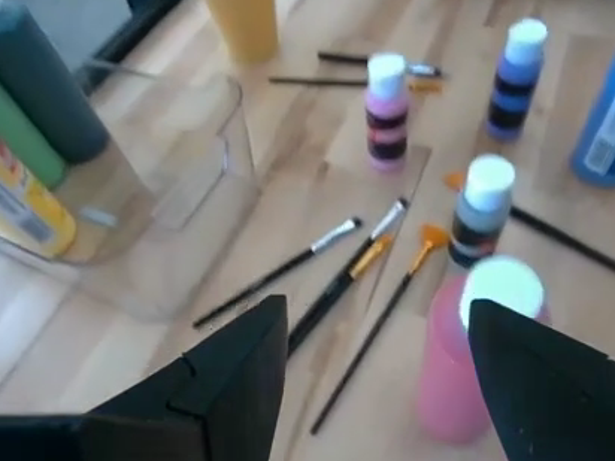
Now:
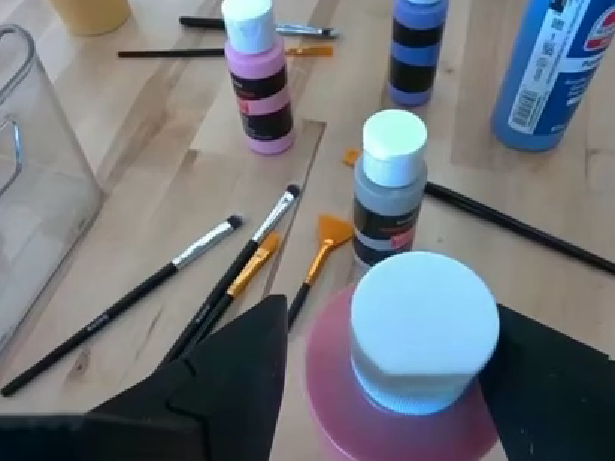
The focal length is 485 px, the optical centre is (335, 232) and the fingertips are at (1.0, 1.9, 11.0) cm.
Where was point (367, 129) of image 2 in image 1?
[472, 169]
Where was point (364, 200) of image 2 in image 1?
[463, 218]
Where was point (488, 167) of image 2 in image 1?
[564, 196]
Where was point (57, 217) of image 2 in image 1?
[233, 205]
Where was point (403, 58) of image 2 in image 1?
[501, 104]
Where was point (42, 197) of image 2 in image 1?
[226, 191]
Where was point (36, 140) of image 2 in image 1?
[234, 155]
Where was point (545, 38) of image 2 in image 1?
out of view
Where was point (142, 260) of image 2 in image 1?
[288, 242]
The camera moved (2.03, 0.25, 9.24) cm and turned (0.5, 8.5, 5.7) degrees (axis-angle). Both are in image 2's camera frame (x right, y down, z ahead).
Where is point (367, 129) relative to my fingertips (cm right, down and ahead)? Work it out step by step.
In image 1: (472, 169)
Lens distortion: small
Corrected for the turn = (472, 169) rotated by (-0.5, -8.5, -5.7) degrees = (390, 166)
Parallax in y = 166 - 129 = 37 px
Pixels from centre = 166 - 232 = -66 px
Depth = (focal length × move down - pixels from centre × move ahead) / parallax = (485 × 0.25 - (-66) × 9.24) / 37 = (121.25 - (-609.84)) / 37 = 731.09 / 37 = 19.8 cm
Right of the camera = (x - centre x) × depth / focal length = (367 - 335) × 19.8 / 485 = 1.3 cm
Down from the camera = (y - centre y) × depth / focal length = (129 - 232) × 19.8 / 485 = -4.2 cm
From the fingertips = (right, down, depth) - fingertips = (1.3, -4.2, 19.8) - (1.0, 1.9, 11.0) = (0.3, -6.1, 8.8) cm
Between the fingers? no
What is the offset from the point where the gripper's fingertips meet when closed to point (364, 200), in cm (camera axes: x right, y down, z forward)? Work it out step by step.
In image 1: (463, 218)
Lens distortion: small
Corrected for the turn = (463, 218) rotated by (-0.5, -8.5, -5.7) degrees = (387, 214)
Parallax in x = 387 - 364 = 23 px
Pixels from centre = 387 - 335 = 52 px
Depth = (focal length × move right - pixels from centre × move ahead) / parallax = (485 × 2.03 - 52 × 9.24) / 23 = (984.55 - 480.48) / 23 = 504.07 / 23 = 21.9 cm
Right of the camera = (x - centre x) × depth / focal length = (364 - 335) × 21.9 / 485 = 1.3 cm
Down from the camera = (y - centre y) × depth / focal length = (200 - 232) × 21.9 / 485 = -1.4 cm
From the fingertips = (right, down, depth) - fingertips = (1.3, -1.4, 21.9) - (1.0, 1.9, 11.0) = (0.3, -3.3, 10.9) cm
Between the fingers? no
